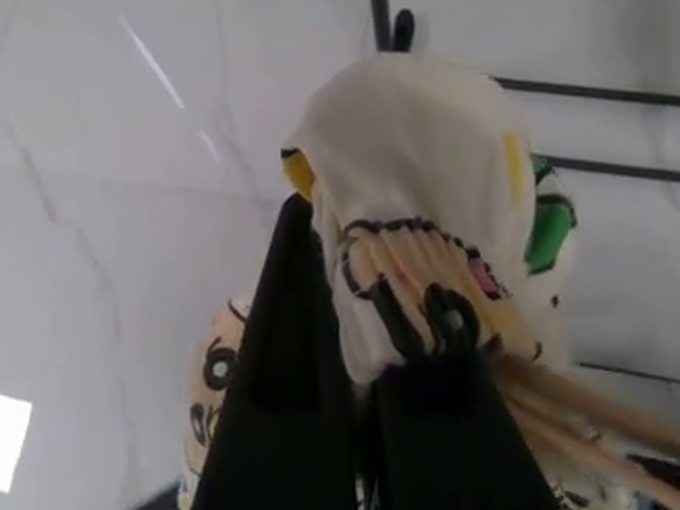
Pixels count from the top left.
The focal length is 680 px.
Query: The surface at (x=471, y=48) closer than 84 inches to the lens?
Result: yes
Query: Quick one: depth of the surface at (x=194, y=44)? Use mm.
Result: 1277 millimeters
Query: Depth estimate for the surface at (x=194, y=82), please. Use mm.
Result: 1262 millimeters
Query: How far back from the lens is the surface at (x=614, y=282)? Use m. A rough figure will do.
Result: 1.14 meters
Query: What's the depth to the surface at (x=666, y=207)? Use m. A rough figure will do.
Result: 1.16 meters
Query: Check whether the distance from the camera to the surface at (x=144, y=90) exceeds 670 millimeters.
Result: yes
